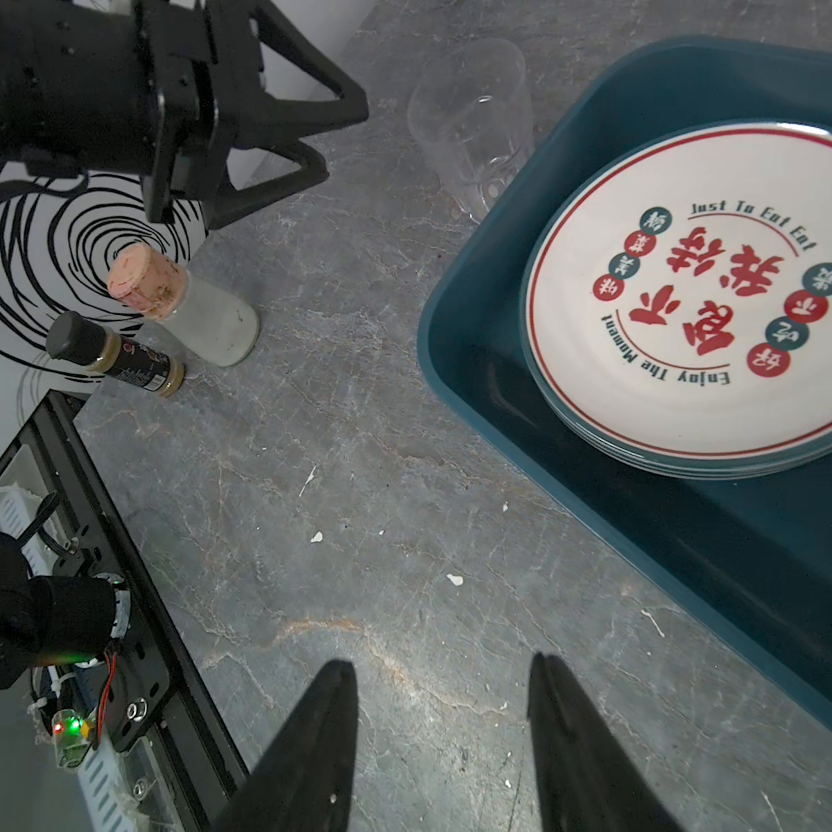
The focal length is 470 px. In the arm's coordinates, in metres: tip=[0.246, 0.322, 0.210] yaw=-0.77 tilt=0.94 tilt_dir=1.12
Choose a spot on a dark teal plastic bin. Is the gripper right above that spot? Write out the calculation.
Dark teal plastic bin: at (761, 552)
Going straight down, the gripper lands at: (573, 645)
Gap right in the picture ≈ 0.101 m
Gap up in the picture ≈ 0.041 m
Picture right, in the arm's axes = (cos(yaw), sin(yaw)) = (cos(-0.77), sin(-0.77)) = (0.718, -0.696)
Picture up, in the arm's axes = (-sin(yaw), cos(yaw)) = (0.696, 0.718)
Move = gap right × picture right + gap up × picture up = 0.101 × (0.718, -0.696) + 0.041 × (0.696, 0.718) = (0.101, -0.041) m
New position = tip + move = (0.246, 0.322) + (0.101, -0.041) = (0.347, 0.281) m
Length of the move = √(0.101² + (-0.041)²) = 0.109 m
Lined up (within 0.02 m)? 0.109 ≥ 0.02, so no
